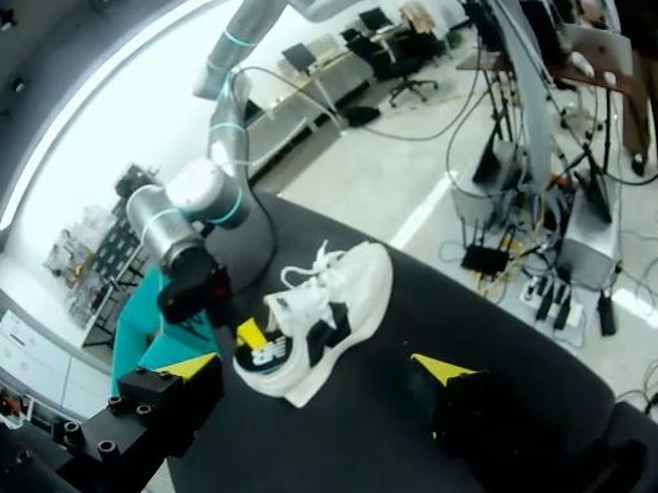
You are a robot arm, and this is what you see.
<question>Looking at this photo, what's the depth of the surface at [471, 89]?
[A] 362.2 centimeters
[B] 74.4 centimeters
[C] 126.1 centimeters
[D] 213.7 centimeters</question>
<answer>[D]</answer>
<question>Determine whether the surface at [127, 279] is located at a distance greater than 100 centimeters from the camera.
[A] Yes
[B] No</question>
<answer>[A]</answer>
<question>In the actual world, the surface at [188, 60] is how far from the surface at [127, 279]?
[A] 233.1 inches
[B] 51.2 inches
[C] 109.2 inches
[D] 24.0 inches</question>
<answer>[C]</answer>
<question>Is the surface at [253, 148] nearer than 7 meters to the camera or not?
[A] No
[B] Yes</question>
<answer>[B]</answer>
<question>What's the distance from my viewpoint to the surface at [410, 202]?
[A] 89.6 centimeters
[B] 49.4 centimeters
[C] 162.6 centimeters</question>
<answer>[C]</answer>
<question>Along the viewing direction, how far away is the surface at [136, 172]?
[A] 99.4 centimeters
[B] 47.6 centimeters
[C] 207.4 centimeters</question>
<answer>[C]</answer>
